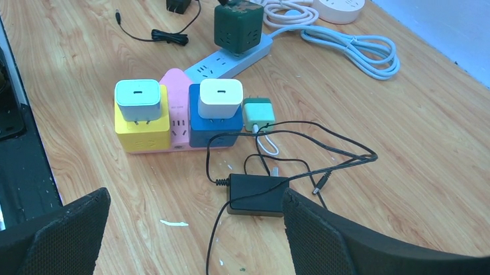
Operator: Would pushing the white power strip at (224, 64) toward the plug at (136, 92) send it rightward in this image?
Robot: No
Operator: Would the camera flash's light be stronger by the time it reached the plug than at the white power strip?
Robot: Yes
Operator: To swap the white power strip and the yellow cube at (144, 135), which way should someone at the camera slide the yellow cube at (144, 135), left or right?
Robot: Right
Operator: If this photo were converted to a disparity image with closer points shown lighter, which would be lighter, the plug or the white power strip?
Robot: The plug
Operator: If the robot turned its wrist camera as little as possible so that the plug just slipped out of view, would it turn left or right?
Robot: Right
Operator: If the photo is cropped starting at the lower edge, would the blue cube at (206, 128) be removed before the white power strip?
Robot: Yes
